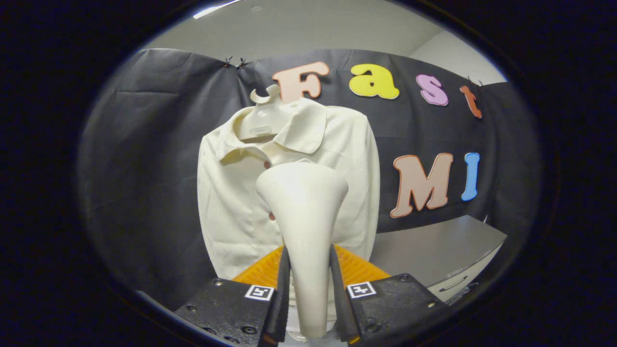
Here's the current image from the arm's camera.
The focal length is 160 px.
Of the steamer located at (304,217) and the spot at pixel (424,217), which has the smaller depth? The steamer located at (304,217)
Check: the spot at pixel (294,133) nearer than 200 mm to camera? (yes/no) No
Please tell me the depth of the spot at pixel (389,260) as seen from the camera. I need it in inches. 11.9 in
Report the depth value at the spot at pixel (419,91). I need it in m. 0.517 m
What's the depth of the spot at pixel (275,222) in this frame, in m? 0.259 m
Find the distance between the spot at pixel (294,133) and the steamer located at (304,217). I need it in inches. 6.9 in
